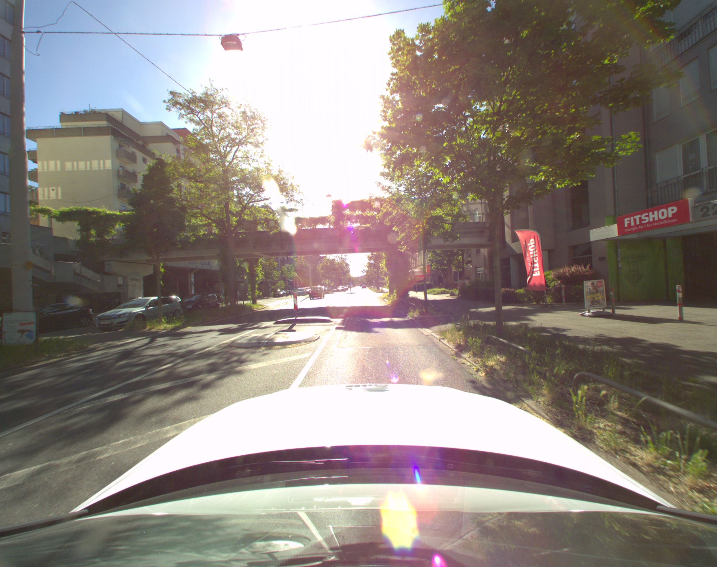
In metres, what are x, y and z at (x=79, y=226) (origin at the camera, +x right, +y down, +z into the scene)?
(-22.63, -4.40, 21.40)

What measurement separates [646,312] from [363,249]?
2028 cm

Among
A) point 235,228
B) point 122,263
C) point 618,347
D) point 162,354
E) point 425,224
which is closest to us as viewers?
point 618,347

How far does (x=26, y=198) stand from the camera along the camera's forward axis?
7236 millimetres

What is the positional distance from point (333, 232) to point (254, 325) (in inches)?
496

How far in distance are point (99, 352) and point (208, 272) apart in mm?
40488

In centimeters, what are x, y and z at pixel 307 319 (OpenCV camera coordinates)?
(-238, 157, 1136)

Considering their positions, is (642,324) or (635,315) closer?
(642,324)

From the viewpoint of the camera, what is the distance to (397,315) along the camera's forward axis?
1287cm

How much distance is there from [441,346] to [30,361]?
10.0m

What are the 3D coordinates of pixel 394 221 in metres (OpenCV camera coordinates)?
(1.42, -2.80, 12.50)

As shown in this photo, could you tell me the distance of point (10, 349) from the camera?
6.54m

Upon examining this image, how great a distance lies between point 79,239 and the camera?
21767mm

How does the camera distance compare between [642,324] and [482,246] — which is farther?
[482,246]

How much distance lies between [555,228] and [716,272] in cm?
620

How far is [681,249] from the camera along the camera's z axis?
11172mm

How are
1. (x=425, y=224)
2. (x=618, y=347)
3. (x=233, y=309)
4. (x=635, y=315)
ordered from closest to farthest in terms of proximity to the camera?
(x=618, y=347)
(x=635, y=315)
(x=425, y=224)
(x=233, y=309)

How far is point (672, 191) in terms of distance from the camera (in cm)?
1106

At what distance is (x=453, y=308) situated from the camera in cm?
1362

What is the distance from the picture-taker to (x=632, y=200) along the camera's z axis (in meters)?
11.8

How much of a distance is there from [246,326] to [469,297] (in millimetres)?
13665

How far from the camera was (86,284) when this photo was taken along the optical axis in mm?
18695

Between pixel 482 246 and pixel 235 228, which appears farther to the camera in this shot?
pixel 482 246
